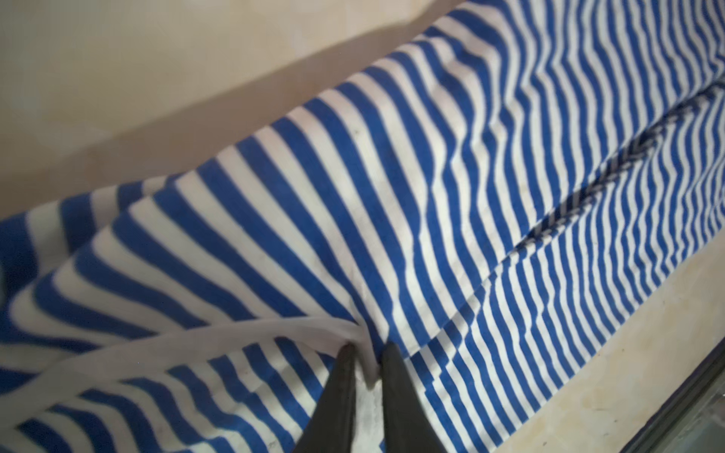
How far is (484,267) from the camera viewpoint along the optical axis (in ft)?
0.36

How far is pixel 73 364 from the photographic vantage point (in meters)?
0.07

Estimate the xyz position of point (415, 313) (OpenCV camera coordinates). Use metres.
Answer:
(0.020, 0.036, 0.104)

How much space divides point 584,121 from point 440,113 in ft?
0.23

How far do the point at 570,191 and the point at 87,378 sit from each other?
18.3cm

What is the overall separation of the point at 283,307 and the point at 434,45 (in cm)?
9.0

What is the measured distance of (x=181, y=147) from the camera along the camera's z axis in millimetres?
70

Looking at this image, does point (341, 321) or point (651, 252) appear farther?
point (651, 252)

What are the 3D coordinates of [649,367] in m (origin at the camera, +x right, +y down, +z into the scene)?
(0.246, 0.121, 0.220)

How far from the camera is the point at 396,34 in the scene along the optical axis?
0.08 meters

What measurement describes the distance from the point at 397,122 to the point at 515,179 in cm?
5.5

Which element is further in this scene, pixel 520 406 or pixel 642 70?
pixel 520 406

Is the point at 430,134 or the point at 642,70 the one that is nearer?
the point at 430,134

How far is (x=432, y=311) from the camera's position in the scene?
10.8 centimetres

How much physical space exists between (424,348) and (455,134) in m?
0.09

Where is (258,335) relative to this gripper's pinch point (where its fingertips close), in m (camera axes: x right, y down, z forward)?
(-0.036, -0.014, -0.008)

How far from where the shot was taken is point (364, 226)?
0.269 feet

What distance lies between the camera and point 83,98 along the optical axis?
0.200 ft

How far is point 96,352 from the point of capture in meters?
0.07

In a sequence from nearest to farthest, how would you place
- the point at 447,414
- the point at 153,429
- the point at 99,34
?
the point at 99,34 < the point at 153,429 < the point at 447,414

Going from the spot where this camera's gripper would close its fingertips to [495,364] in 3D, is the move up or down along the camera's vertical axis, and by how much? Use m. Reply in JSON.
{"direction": "down", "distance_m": 0.021}

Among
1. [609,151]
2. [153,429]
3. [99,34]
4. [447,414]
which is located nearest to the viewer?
[99,34]

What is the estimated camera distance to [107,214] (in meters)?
0.07

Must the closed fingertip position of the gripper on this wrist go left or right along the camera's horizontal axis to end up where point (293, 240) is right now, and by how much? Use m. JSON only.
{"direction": "left", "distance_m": 0.021}

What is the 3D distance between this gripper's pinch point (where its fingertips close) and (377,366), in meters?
0.005

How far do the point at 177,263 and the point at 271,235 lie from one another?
0.03m

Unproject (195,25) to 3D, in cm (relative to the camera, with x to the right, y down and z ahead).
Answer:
(-4.4, -4.6, 6.5)
